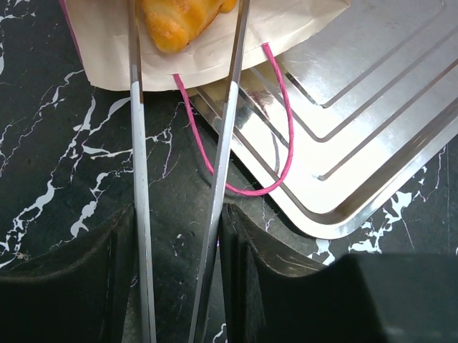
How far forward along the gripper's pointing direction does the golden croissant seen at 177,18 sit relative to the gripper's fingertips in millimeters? 126 millimetres
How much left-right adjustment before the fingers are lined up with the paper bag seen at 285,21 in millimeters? right: 75 millimetres
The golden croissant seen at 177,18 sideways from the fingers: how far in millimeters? left: 2 millimetres
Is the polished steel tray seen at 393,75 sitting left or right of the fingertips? right
